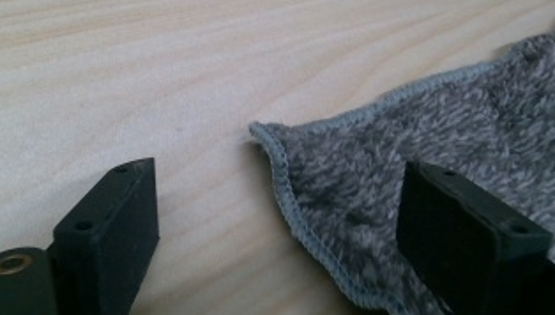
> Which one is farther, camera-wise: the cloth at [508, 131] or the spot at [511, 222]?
The cloth at [508, 131]
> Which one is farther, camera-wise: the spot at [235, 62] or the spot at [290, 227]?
The spot at [235, 62]
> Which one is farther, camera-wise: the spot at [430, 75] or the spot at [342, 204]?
The spot at [430, 75]
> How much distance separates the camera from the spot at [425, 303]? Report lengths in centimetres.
~9cm
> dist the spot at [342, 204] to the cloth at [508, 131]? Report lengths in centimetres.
~10cm
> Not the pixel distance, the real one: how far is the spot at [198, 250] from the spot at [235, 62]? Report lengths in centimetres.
~7cm
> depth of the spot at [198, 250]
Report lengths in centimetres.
~11cm
